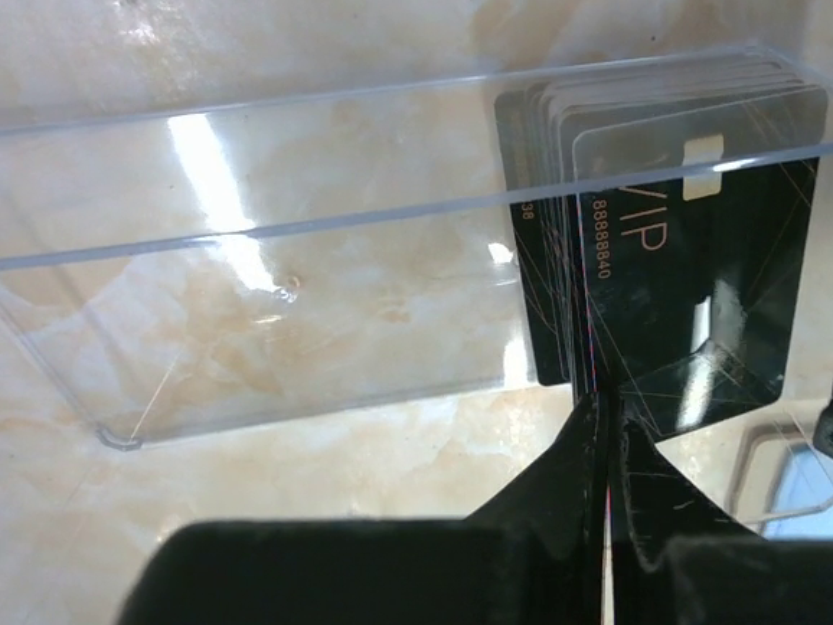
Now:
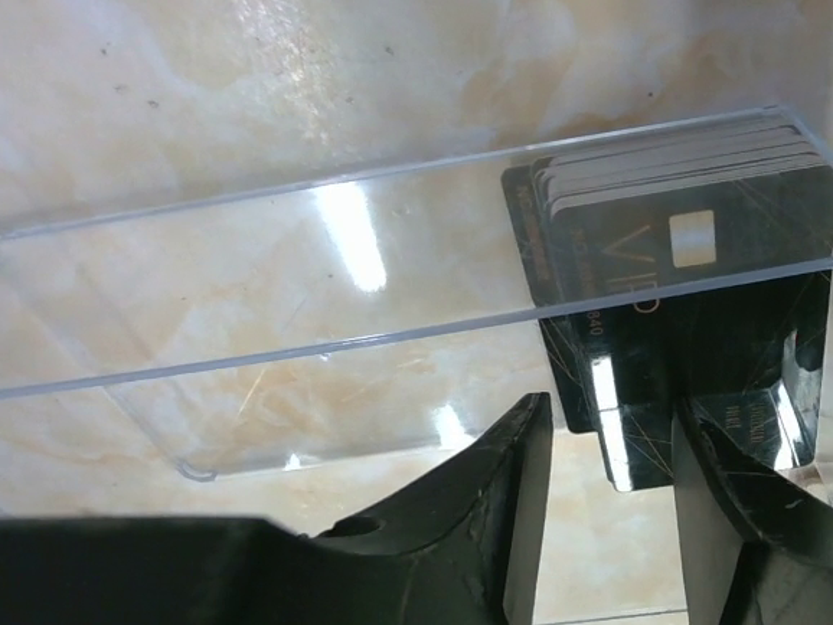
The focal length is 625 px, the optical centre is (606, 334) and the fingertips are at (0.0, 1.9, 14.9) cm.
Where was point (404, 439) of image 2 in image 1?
[365, 397]
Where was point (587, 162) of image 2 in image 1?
[587, 85]
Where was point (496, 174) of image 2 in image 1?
[490, 101]
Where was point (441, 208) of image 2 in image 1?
[434, 139]
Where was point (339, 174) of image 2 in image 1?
[336, 90]
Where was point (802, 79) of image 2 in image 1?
[786, 36]
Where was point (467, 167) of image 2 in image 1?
[467, 92]
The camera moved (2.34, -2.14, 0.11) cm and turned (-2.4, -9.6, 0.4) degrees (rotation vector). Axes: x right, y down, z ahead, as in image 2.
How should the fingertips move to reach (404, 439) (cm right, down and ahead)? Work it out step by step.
Same point in image 1: (365, 397)
Lens distortion: small
Without the rotation = (365, 397) rotated by (2.4, 9.6, -0.4) degrees = (480, 369)
Parallax in x = 480 − 404 = 76 px
Pixels from centre = 480 − 606 = -126 px
Depth = (focal length × move right − pixels from centre × move ahead) ÷ parallax = (625 × 2.34 − (-126) × 0.11) ÷ 76 = (1462.5 − (-13.86)) ÷ 76 = 1476.36 ÷ 76 = 19.4 cm
Right of the camera = (x − centre x) × depth ÷ focal length = (404 − 606) × 19.4 ÷ 625 = -6.3 cm
Down from the camera = (y − centre y) × depth ÷ focal length = (439 − 334) × 19.4 ÷ 625 = 3.3 cm
Offset = (right, down, depth) − fingertips = (-6.3, 3.3, 19.4) − (0.0, 1.9, 14.9) = (-6.3, 1.4, 4.5) cm
Is that point where the fingertips would close? no
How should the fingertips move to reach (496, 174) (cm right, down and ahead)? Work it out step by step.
Same point in image 1: (490, 101)
Lens distortion: small
Without the rotation = (490, 101) rotated by (2.4, 9.6, -0.4) degrees = (593, 75)
Parallax in y = 75 − 174 = -99 px
Pixels from centre = 75 − 334 = -259 px
Depth = (focal length × move down − pixels from centre × move ahead) ÷ parallax = (625 × (-2.14) − (-259) × 0.11) ÷ (-99) = (-1337.5 − (-28.49)) ÷ (-99) = -1309.01 ÷ (-99) = 13.2 cm
Right of the camera = (x − centre x) × depth ÷ focal length = (496 − 606) × 13.2 ÷ 625 = -2.3 cm
Down from the camera = (y − centre y) × depth ÷ focal length = (174 − 334) × 13.2 ÷ 625 = -3.4 cm
Offset = (right, down, depth) − fingertips = (-2.3, -3.4, 13.2) − (0.0, 1.9, 14.9) = (-2.3, -5.3, -1.7) cm
Is that point where the fingertips would close? no
